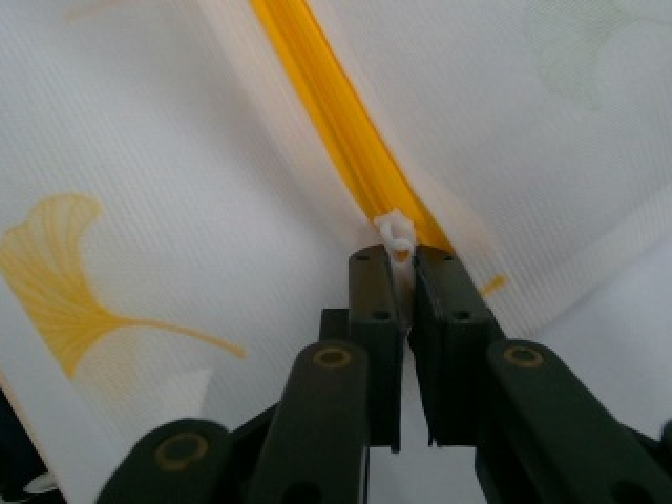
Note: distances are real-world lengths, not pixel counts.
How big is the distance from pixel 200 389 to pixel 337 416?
0.077 m

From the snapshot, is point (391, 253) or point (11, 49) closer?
point (391, 253)

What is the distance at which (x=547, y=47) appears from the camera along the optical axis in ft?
0.414

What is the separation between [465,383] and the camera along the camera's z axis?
73 millimetres

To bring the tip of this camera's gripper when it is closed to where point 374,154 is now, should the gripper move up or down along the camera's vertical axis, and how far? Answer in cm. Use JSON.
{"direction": "up", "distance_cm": 3.1}

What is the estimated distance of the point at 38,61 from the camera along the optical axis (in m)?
0.118

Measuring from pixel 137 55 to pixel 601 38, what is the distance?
0.128 meters

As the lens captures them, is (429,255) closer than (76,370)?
Yes

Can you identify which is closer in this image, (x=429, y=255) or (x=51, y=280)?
(x=429, y=255)

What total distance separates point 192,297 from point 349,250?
1.75 inches

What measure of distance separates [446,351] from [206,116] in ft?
0.286

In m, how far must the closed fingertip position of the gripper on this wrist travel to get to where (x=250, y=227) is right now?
0.042

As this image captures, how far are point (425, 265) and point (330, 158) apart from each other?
0.140 feet

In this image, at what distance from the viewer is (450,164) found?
0.119 m

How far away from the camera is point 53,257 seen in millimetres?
119

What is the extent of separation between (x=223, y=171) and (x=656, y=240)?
0.414ft

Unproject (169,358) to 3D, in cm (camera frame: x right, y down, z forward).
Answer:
(-4.3, 2.8, 12.2)

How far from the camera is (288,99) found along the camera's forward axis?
0.400ft

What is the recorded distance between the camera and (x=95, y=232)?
0.393 ft

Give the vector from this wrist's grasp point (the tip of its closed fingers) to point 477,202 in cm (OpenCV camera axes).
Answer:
(2.0, -1.9, 0.2)

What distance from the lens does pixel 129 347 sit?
0.121 meters

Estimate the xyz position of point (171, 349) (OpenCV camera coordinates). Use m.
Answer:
(-0.043, 0.025, 0.122)

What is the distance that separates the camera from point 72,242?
119 mm

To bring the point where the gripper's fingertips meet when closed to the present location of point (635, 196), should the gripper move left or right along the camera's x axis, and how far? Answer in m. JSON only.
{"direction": "right", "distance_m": 0.072}

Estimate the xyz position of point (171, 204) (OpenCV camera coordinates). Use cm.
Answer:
(-4.2, -1.2, 12.1)
